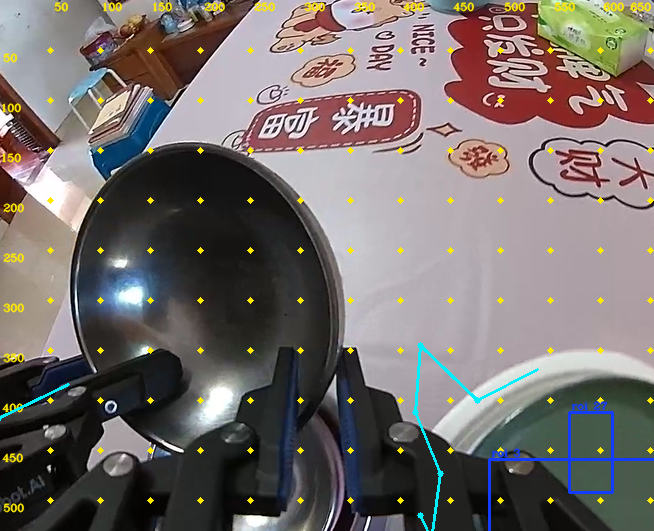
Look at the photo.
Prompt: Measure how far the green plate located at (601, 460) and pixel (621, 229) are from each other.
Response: 18.6 centimetres

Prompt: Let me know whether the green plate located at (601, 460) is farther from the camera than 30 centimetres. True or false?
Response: false

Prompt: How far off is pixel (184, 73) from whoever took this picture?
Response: 212.3 centimetres

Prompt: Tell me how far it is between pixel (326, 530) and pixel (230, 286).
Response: 12.4 centimetres

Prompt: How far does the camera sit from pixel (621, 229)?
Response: 24.0 centimetres

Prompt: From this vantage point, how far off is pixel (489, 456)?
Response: 17.5 centimetres

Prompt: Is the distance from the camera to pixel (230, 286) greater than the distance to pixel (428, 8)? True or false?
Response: false

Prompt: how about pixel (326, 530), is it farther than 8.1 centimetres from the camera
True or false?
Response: true

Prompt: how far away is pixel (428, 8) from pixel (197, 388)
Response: 61.2 centimetres

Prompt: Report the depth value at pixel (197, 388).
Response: 14.5 centimetres

